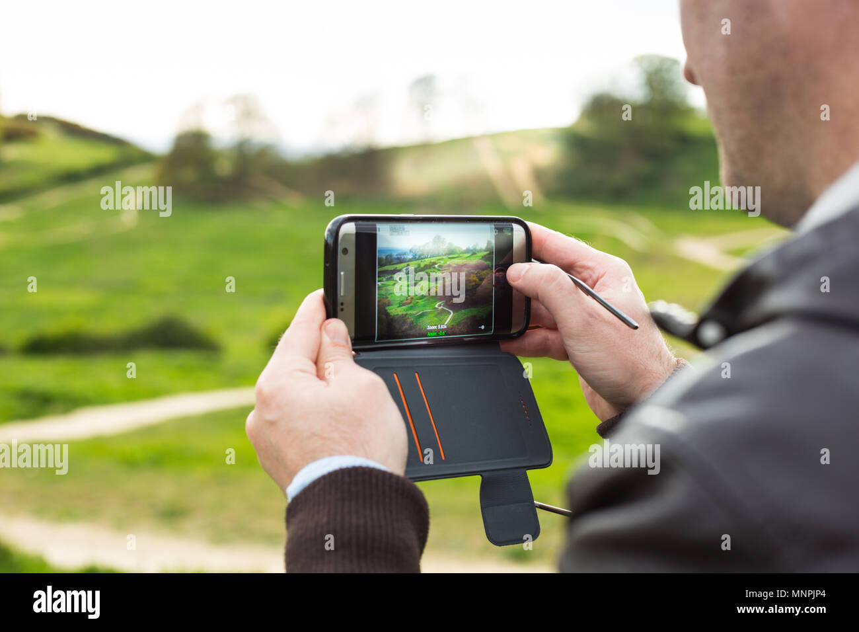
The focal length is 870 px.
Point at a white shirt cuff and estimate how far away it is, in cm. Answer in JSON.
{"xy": [326, 469], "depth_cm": 52.4}
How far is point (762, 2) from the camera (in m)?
0.43
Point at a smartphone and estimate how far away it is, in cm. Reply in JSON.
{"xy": [424, 279], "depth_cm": 67.8}
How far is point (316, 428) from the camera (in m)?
0.55
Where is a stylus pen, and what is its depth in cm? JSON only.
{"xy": [600, 300], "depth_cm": 66.9}
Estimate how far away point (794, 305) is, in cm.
36.5
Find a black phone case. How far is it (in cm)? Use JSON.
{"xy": [461, 408], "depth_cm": 65.7}
